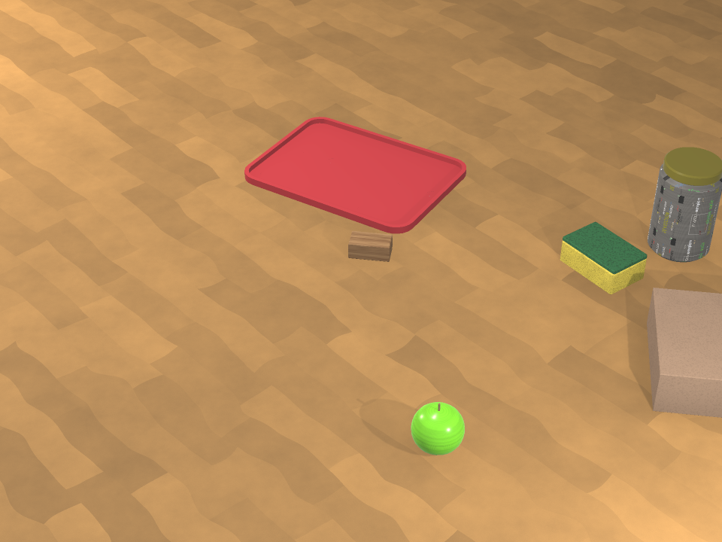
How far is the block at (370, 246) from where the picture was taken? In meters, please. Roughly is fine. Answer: approx. 1.7 meters
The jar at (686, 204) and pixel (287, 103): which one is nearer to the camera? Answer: the jar at (686, 204)
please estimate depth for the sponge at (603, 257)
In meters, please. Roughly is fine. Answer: approx. 1.7 meters
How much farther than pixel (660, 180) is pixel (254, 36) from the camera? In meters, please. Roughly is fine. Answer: approx. 0.6 meters
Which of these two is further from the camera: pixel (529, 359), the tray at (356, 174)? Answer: the tray at (356, 174)
